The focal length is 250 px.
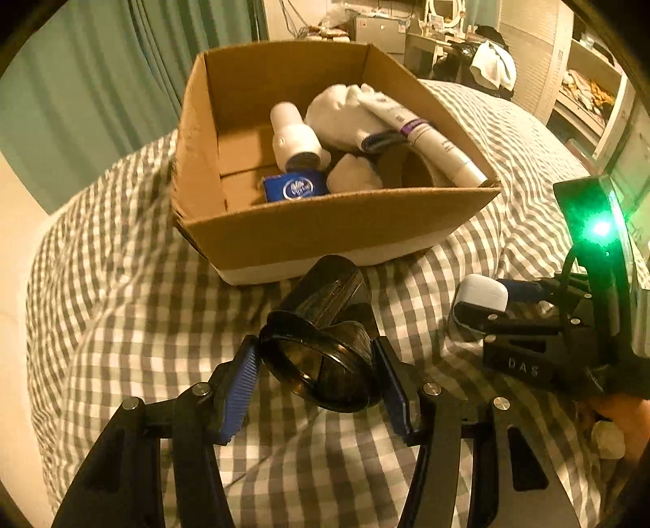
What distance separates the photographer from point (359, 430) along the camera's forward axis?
0.14 meters

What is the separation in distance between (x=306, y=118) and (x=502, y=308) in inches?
10.08

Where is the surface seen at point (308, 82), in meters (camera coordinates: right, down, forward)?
(-0.008, -0.220, 0.217)

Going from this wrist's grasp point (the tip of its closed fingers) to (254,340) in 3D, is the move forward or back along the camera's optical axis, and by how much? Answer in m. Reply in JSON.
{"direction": "back", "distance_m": 0.022}

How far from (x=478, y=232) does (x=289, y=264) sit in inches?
7.52

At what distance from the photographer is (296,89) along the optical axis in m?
0.22

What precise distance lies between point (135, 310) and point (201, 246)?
0.10 m

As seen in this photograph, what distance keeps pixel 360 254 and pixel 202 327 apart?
4.91 inches

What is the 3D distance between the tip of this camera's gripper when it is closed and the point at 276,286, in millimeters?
85

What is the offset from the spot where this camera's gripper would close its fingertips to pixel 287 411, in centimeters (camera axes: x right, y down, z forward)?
(-2.1, 6.5, 3.9)

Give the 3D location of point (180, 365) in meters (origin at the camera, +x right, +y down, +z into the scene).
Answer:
(-0.096, 0.062, 0.153)

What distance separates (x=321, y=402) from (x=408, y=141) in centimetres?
17.7

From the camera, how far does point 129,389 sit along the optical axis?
0.13 meters

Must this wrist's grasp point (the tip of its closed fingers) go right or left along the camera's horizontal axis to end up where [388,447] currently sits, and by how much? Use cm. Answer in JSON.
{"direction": "right", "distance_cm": 4.3}

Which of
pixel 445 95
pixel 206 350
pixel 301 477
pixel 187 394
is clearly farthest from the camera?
pixel 445 95

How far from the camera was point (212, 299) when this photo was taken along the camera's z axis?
0.594ft

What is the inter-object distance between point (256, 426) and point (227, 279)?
110mm

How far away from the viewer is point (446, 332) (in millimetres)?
187

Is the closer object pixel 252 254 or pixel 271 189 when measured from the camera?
pixel 252 254

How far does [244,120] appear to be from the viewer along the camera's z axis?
0.808 feet

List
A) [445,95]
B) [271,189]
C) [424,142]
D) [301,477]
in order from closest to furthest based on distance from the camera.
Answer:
[301,477]
[424,142]
[271,189]
[445,95]

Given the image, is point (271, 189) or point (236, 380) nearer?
point (236, 380)

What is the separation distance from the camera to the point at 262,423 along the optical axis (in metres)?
0.16

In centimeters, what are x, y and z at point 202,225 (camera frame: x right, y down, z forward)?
(-4.6, -2.2, 9.3)

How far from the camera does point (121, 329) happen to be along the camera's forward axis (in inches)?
5.68

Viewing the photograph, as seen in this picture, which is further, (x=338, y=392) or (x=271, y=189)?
(x=271, y=189)

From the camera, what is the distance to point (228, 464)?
12.8 centimetres
